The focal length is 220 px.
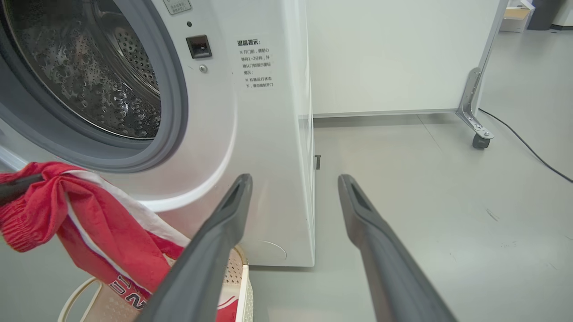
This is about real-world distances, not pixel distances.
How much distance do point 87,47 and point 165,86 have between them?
17.28 inches

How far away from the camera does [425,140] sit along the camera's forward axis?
0.760 m

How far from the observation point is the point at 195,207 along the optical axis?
0.335 meters

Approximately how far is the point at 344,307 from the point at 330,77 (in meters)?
0.666

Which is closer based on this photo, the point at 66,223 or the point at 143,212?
the point at 66,223

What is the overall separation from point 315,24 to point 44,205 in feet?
2.376

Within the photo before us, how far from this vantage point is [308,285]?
0.431 m

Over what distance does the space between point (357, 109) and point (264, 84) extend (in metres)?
0.697

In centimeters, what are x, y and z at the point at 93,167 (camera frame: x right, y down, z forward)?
(-29.3, 1.1, 32.9)

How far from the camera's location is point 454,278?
0.407 meters

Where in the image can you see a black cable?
[528,146]

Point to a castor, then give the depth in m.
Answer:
[479, 141], 0.676 m

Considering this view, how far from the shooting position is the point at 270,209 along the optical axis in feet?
1.070

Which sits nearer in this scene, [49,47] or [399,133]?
[49,47]

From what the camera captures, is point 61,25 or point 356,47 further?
point 356,47

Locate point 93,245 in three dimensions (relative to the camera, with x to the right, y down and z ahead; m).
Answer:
(-0.182, 0.081, 0.203)

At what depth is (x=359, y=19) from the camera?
0.634m

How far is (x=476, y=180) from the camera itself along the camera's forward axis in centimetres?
59.2

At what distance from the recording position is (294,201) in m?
0.311
